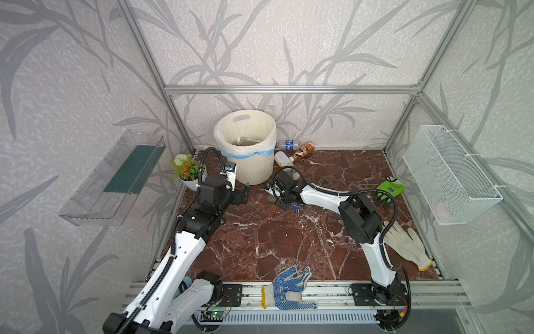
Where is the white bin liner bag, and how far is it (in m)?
(238, 134), 1.075 m
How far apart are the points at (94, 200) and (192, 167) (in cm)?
35.5
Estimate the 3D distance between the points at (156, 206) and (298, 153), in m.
0.75
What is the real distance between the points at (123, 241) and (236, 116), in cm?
68.2
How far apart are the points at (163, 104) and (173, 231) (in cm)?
75.3
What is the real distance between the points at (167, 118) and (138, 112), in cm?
20.3
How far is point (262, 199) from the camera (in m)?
1.02
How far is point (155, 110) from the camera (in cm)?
93.6
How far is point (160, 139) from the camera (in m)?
0.77
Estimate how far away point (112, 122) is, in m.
0.70
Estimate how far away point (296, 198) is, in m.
0.73
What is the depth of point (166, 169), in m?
1.02
